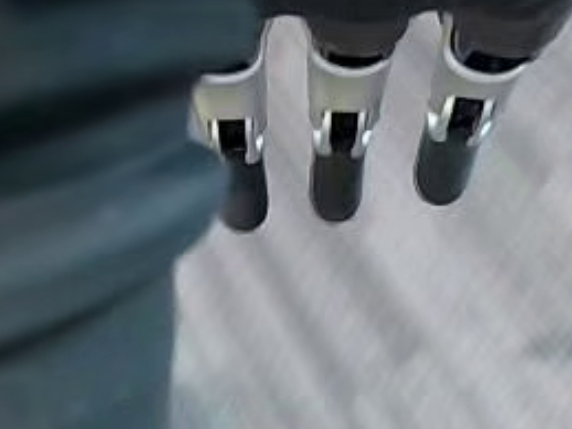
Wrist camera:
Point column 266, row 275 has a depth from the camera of 72.2 centimeters.
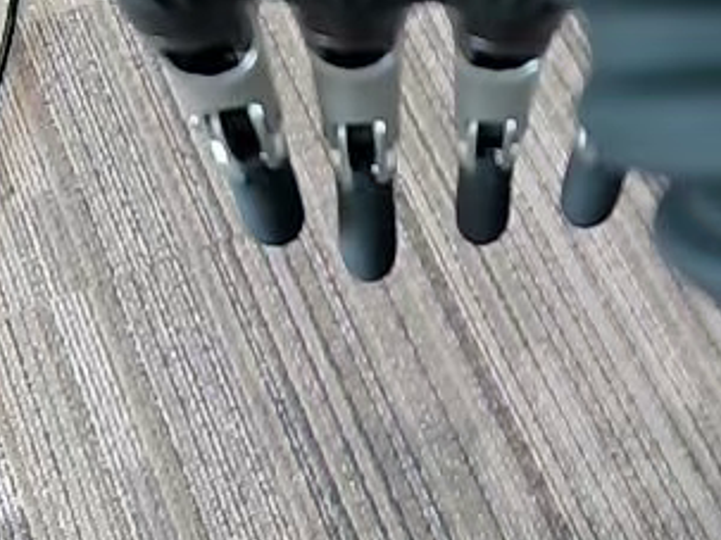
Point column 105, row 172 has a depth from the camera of 49.3 centimeters.
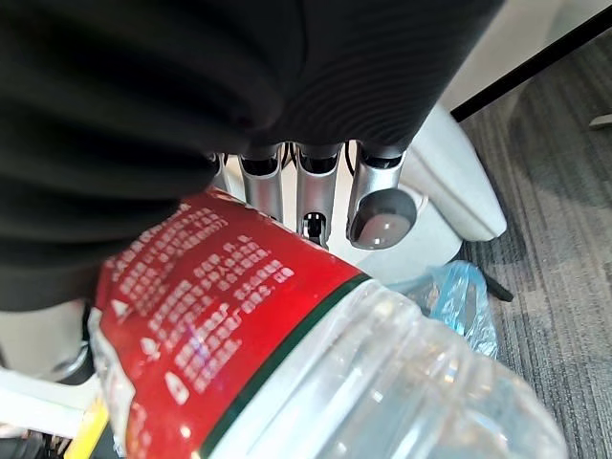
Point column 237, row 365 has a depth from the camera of 6.2 centimeters.
